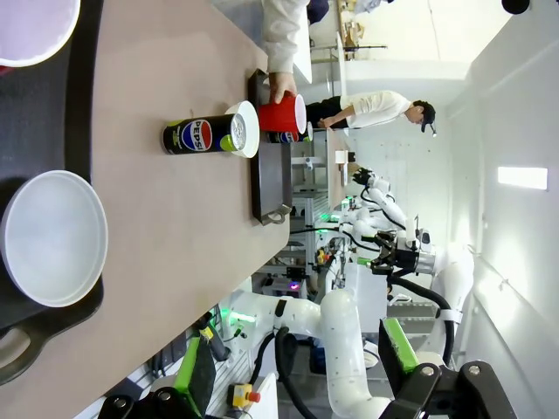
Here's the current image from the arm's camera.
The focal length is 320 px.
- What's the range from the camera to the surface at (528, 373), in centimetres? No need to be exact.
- Around 205 centimetres.
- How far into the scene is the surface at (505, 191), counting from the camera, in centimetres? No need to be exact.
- Around 293 centimetres.
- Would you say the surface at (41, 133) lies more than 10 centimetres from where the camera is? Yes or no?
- Yes.
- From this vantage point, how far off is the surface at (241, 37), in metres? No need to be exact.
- Around 0.67 metres.
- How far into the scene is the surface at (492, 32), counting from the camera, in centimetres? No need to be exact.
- Around 306 centimetres.
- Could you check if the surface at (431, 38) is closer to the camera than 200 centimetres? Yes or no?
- No.
